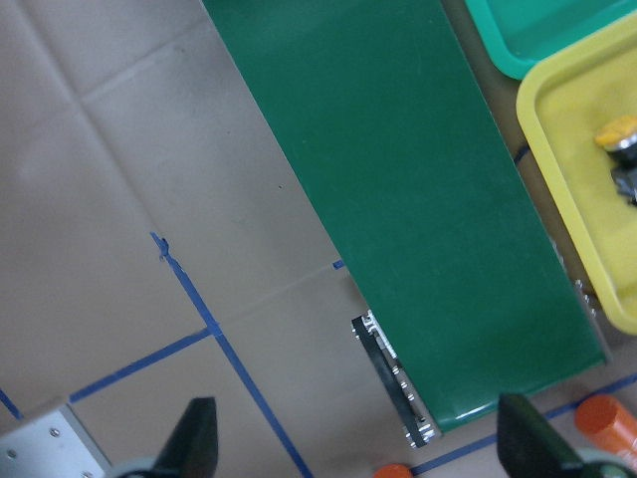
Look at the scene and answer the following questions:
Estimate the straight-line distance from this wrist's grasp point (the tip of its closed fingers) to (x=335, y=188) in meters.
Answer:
0.233

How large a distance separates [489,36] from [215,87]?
24.5 centimetres

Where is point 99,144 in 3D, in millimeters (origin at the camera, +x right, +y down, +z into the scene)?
(-215, -87, 438)

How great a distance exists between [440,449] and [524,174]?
0.988ft

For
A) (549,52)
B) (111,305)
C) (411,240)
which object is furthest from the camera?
(111,305)

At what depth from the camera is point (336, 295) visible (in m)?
0.464

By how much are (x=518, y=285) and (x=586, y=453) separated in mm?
252

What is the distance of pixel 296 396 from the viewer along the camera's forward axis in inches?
19.12

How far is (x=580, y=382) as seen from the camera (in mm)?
482

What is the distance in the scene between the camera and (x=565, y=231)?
16.58 inches

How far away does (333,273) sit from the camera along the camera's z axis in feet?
1.507

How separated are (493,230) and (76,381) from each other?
0.446 metres

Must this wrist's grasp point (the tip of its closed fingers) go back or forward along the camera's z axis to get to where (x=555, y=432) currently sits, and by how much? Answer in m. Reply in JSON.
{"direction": "back", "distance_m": 0.039}

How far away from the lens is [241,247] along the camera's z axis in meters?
0.455

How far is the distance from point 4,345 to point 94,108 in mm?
269

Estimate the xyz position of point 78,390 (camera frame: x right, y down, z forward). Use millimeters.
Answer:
(-263, 165, 489)

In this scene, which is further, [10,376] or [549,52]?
[10,376]

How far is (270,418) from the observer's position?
1.611ft

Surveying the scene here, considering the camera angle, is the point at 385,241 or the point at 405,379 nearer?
the point at 385,241

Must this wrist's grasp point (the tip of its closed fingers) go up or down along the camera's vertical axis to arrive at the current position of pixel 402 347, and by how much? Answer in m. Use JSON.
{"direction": "down", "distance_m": 0.036}

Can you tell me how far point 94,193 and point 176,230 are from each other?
0.087m

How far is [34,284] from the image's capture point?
468 millimetres

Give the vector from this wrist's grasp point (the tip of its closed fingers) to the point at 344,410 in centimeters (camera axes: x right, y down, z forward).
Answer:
(1.1, 12.5, 32.8)

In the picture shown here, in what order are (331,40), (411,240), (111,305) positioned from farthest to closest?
(111,305) > (411,240) > (331,40)

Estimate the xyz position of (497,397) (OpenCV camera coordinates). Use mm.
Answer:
(152, 143, 405)

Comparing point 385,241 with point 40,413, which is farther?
point 40,413

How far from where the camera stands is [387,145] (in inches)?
14.36
